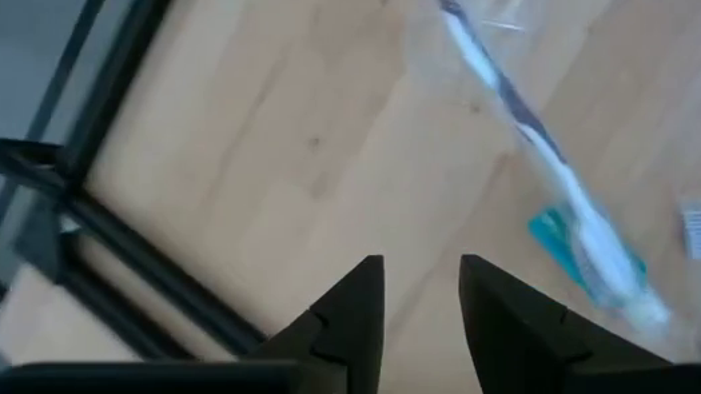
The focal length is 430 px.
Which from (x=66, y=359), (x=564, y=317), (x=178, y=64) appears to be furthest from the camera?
(x=66, y=359)

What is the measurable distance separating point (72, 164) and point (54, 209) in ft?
0.129

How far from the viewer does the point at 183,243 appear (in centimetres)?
36.3

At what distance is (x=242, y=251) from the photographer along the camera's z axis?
34.4cm

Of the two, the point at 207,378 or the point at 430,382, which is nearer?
the point at 207,378

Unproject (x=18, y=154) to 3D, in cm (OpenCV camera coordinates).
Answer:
(-28.4, -3.7, 38.6)

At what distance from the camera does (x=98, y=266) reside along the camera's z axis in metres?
0.378

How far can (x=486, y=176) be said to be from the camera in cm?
28.1

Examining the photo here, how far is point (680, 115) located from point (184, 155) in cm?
35.3

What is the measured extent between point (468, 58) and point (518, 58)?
33mm

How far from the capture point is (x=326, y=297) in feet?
0.268

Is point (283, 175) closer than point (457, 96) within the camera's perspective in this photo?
No

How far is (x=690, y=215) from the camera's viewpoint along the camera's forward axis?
0.791 ft

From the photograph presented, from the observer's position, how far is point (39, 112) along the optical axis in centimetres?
157.1

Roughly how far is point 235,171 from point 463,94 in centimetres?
18.3

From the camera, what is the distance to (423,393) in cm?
29.6

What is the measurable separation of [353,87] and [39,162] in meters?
0.285

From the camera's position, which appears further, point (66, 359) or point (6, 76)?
point (6, 76)

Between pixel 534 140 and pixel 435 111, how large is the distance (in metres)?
0.068

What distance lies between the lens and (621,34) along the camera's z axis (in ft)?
0.832

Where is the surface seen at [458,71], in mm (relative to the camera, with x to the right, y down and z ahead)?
(73, -85, 287)

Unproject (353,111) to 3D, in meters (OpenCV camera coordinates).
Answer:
(0.002, -0.062, 0.313)

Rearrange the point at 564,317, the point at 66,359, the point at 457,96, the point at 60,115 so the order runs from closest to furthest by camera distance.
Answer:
the point at 564,317, the point at 457,96, the point at 66,359, the point at 60,115
